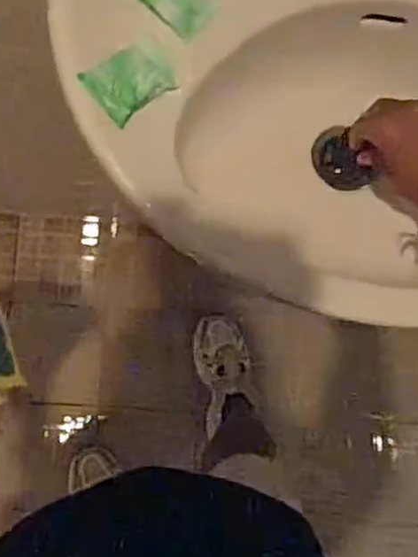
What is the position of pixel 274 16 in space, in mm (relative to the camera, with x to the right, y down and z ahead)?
(52, -209, 531)

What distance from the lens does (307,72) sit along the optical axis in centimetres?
57.2

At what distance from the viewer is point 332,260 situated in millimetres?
635

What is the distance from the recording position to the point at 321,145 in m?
0.61

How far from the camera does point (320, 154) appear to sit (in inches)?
24.16

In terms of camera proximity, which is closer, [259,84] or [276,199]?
[259,84]

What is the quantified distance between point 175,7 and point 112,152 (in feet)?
0.39

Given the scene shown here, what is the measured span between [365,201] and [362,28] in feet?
0.49

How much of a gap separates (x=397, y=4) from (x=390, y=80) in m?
0.07

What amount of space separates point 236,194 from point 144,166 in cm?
15.4

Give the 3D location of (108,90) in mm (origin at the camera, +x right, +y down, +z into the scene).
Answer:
(-69, -129, 452)

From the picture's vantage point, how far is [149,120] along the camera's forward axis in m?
0.47

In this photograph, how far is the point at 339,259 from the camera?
0.63 metres

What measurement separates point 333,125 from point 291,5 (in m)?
0.12

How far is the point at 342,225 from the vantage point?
627mm

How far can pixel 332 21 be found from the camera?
0.55m

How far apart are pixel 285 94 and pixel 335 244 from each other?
14.6 centimetres

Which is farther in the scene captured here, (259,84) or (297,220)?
(297,220)

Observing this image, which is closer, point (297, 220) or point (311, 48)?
point (311, 48)

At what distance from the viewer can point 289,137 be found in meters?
0.60

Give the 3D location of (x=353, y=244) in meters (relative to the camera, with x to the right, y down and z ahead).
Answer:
(0.131, -0.031, 0.626)
